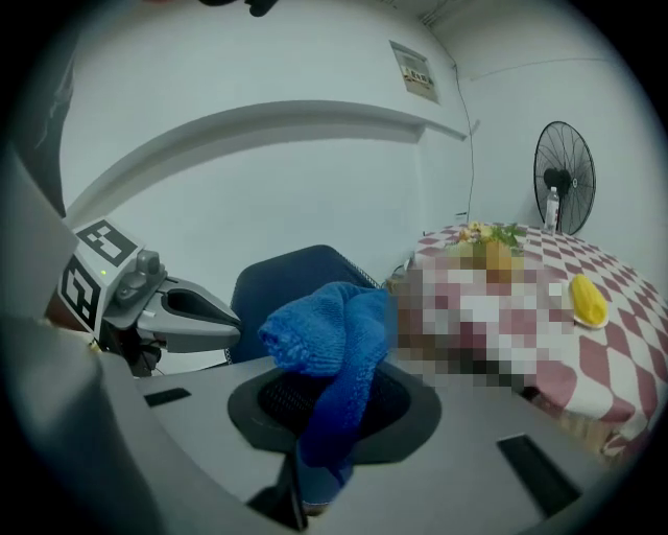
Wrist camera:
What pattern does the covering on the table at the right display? The table covering displays a checkered pattern in dark red and white.
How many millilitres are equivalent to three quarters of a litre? 750 millilitres
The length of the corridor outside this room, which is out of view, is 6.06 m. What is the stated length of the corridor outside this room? The stated length of the corridor is 6.06 m.
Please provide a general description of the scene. The photograph shows a room with pale walls, where a blue, fluffy-looking cloth is positioned near the gripper in front of a dark chair. To the right stands a cloth-covered table bearing a yellow item, some greenery and a bottle, with a black fan behind it. A second gripper-like device bearing black-and-white markers is visible on the left, and part of the image is pixelated.
I'd like the distance from the camera to the backrest located at [304, 275]. Use cm. No need to be exact. Leave out the unit. 42
The surface at [438, 164] is how far from the surface at [338, 148], in cm? No need to be exact. Leave out the unit. 92
How far are the backrest located at [304, 275] and the surface at [395, 252] from each other, in cm? No need to be exact. Leave out the unit. 102
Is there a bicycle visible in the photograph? No, there is none.
